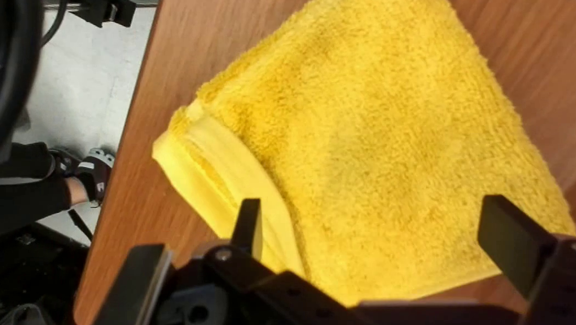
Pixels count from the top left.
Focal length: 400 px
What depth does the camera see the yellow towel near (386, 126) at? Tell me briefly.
Looks like 21.5cm.
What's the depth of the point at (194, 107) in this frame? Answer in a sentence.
The point at (194, 107) sits about 22.5cm away.
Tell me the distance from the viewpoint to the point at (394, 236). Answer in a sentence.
It's about 23.3cm away.
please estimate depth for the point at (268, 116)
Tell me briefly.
22.1cm from the camera.
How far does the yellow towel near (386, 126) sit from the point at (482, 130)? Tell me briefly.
roughly 4.9cm
